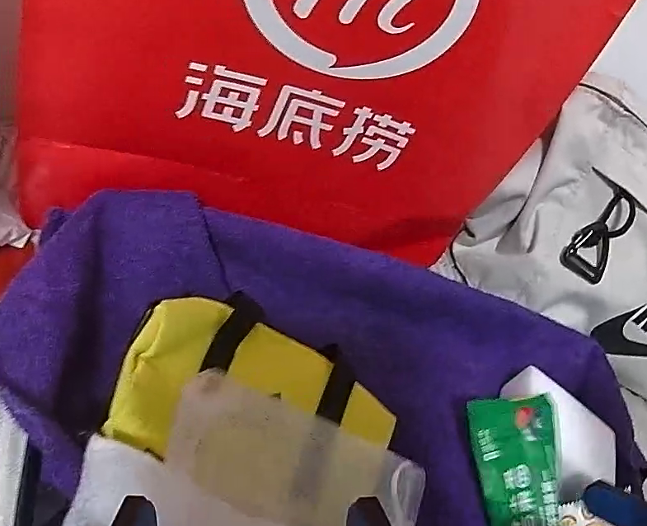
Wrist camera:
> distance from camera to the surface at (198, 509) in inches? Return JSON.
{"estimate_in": 5.2}
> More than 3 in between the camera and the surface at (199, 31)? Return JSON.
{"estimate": true}
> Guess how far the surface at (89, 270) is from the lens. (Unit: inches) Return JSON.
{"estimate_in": 7.1}
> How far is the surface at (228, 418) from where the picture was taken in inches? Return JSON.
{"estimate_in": 5.9}
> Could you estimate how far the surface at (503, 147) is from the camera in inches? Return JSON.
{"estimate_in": 8.9}
